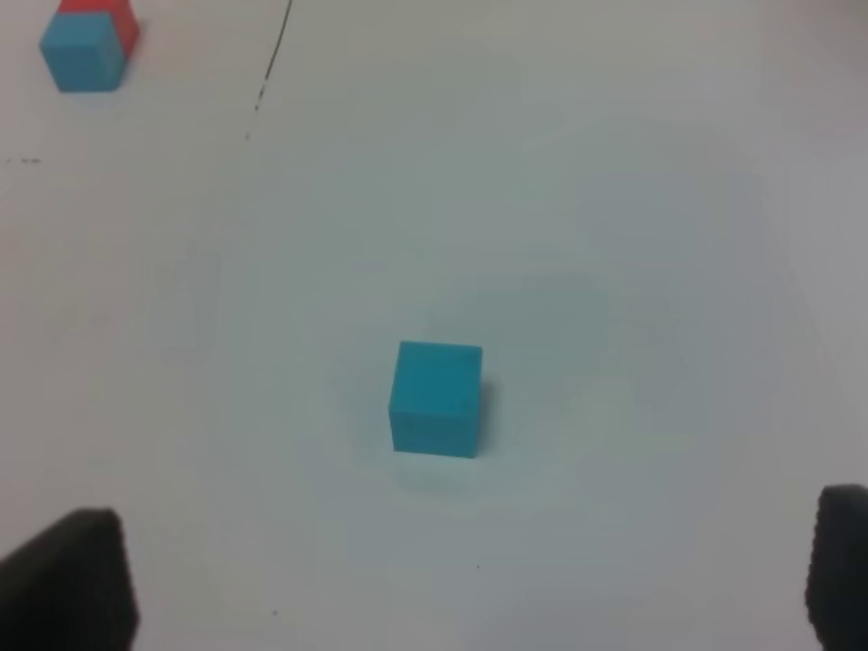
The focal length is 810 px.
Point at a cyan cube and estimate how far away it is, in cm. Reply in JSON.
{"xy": [437, 398], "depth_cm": 39.6}
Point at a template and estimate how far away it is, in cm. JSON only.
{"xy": [88, 42], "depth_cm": 59.0}
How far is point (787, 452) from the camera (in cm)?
41.3
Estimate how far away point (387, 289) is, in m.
0.496
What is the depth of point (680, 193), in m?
0.537
